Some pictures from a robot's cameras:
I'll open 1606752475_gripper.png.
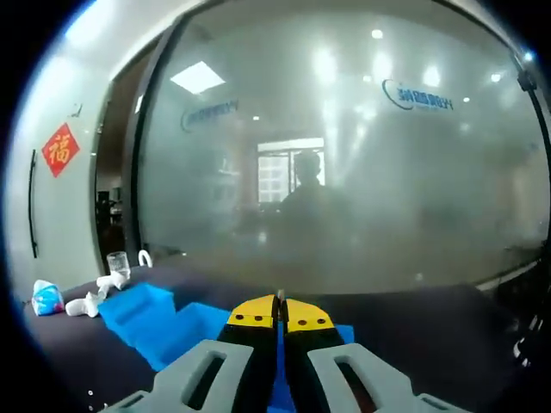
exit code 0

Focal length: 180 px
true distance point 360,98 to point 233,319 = 19.8 in
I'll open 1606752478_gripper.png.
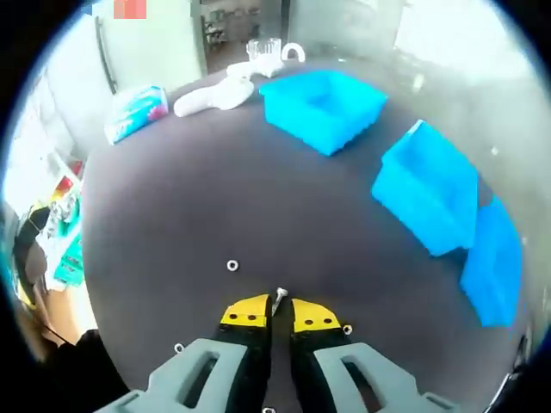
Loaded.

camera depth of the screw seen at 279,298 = 4.9 in
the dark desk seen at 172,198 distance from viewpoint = 6.5 in
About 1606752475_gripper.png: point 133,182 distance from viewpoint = 22.4 in
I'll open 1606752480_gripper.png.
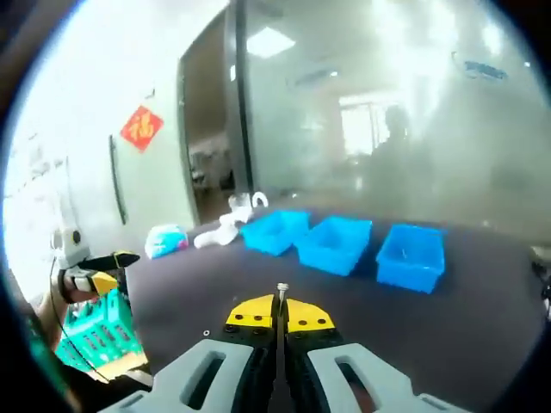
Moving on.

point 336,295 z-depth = 10.5 in
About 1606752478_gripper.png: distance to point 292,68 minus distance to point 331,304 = 9.8 in
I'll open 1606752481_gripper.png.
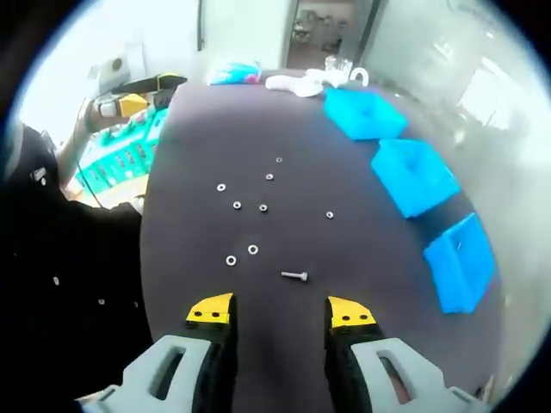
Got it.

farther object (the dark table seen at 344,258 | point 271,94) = point 271,94
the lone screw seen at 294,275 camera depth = 6.7 in
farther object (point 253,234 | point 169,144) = point 169,144
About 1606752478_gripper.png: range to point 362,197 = 6.9 in
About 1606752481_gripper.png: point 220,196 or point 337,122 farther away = point 337,122
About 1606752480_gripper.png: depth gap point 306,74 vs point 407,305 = 13.9 in
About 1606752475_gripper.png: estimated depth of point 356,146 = 15.4 in
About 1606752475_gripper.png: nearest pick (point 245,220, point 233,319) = point 233,319
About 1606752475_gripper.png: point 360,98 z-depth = 14.6 in
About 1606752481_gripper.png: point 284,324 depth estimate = 5.9 in
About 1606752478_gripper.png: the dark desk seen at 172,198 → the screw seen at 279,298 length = 5.7 in
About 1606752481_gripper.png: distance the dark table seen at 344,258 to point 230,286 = 4.9 in
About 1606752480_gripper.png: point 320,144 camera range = 25.3 in
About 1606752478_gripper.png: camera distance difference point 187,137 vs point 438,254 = 3.0 in
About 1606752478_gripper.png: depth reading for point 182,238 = 5.7 in
